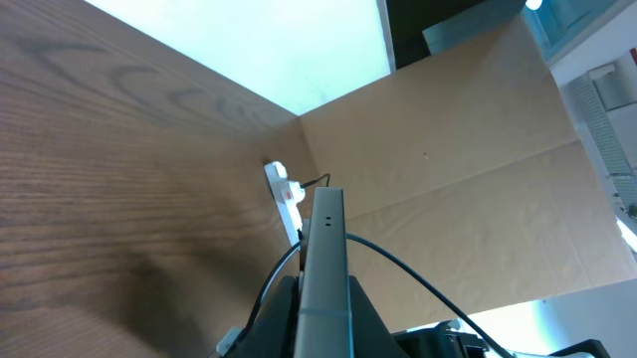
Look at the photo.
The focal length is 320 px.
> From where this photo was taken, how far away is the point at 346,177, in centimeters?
about 111.3 cm
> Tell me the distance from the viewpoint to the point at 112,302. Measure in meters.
about 0.302 m
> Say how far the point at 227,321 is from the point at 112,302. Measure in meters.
about 0.175 m
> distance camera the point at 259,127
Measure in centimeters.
about 80.3 cm
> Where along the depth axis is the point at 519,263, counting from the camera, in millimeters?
about 952 mm
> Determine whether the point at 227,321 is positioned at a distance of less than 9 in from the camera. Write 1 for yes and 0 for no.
0
